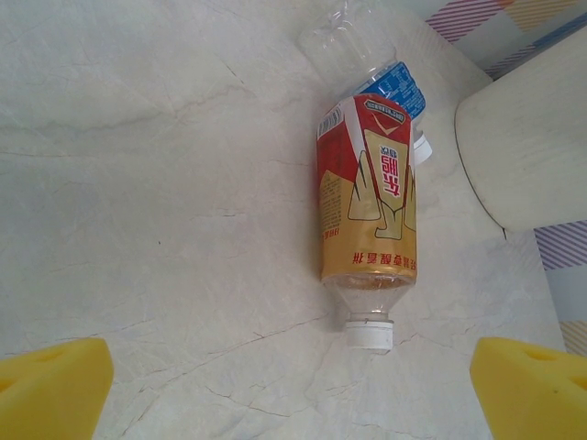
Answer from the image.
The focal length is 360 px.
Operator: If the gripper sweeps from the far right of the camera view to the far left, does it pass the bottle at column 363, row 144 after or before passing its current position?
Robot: before
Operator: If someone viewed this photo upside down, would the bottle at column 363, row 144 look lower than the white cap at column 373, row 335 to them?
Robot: yes
